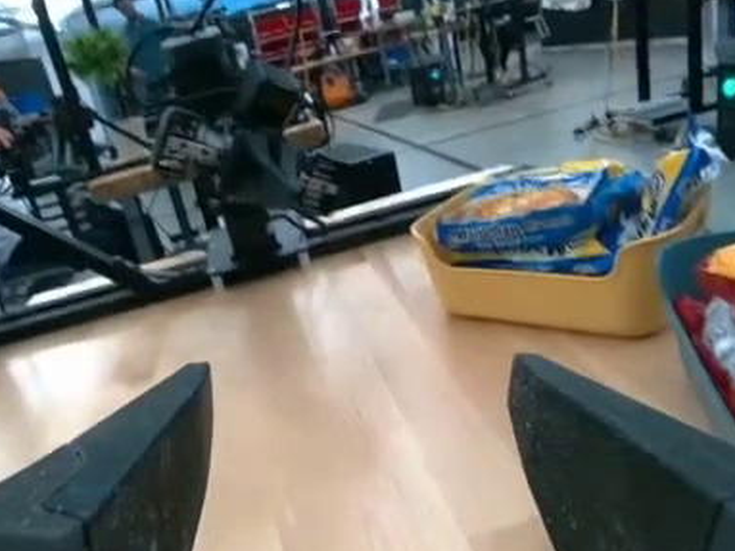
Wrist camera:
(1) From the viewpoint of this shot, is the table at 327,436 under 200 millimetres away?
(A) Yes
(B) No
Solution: (B) No
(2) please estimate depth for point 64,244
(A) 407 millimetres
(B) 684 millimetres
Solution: (B) 684 millimetres
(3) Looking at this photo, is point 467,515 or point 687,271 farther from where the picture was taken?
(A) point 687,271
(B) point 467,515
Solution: (A) point 687,271
